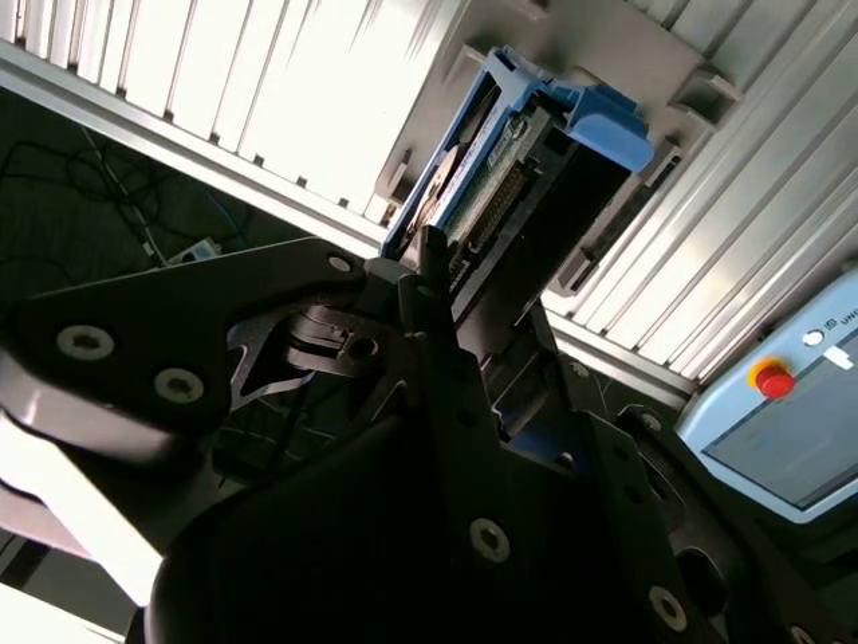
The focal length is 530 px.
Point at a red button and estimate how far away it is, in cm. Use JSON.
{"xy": [775, 383], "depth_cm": 48.1}
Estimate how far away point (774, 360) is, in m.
0.489
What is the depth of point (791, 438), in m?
0.537
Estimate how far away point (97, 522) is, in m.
0.066
